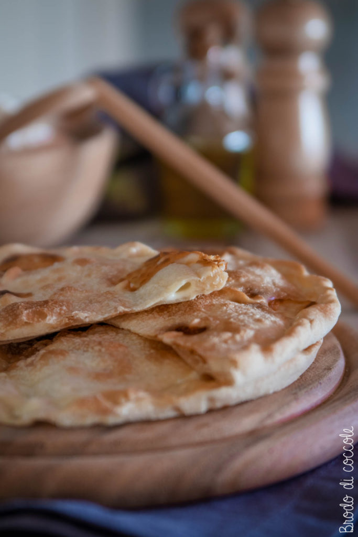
| range the torn piece of flatbread near (245, 318) to the spot at pixel (195, 404) | 63 millimeters. |
| distance the spot at pixel (60, 278) to the spot at pixel (240, 350) | 127 millimeters. |
| depth reading for the torn piece of flatbread near (245, 318) | 478 millimeters. |
| the spot at pixel (240, 350) z distance from camera | 446 millimeters. |
| the spot at pixel (60, 278) distance to camera | 521 millimeters. |
| the spot at pixel (89, 375) range from camera | 451 millimeters. |
